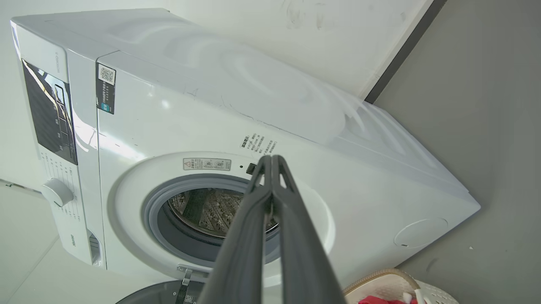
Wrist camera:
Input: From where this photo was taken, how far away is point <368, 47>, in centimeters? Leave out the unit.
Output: 81.3
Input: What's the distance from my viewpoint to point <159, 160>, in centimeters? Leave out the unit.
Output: 35.6
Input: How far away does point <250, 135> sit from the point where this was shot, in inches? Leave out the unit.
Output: 12.2
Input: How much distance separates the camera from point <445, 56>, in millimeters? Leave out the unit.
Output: 631
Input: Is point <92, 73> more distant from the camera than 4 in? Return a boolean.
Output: True
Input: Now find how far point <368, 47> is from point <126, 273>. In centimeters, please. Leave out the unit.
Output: 112.7
